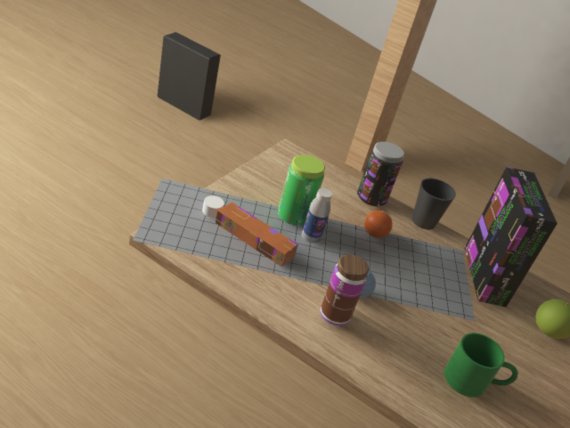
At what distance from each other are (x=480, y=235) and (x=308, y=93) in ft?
6.784

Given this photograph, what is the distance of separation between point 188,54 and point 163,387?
1.522 meters

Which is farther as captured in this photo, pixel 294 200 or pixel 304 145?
pixel 304 145

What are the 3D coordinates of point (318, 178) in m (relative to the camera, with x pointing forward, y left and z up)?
(1.330, -0.069, 0.073)

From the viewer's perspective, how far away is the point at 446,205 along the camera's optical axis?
1.443m

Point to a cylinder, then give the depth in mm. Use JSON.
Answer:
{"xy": [212, 206], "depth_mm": 1346}

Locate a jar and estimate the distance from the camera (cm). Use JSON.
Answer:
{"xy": [300, 189], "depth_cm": 133.3}

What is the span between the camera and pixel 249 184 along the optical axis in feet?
4.865

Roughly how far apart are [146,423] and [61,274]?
592 millimetres

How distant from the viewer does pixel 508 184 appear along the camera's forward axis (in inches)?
51.32

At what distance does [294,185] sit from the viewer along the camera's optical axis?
4.379 feet

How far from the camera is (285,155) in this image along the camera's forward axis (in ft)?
5.288

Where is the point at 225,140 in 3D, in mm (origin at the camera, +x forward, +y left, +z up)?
(2796, 258, 320)

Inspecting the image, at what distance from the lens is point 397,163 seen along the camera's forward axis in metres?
1.452

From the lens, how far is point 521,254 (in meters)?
1.249

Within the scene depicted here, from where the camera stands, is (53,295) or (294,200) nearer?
(294,200)

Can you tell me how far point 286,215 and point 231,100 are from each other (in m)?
1.809

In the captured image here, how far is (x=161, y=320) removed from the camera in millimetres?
1933

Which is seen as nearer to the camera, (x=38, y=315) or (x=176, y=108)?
(x=38, y=315)
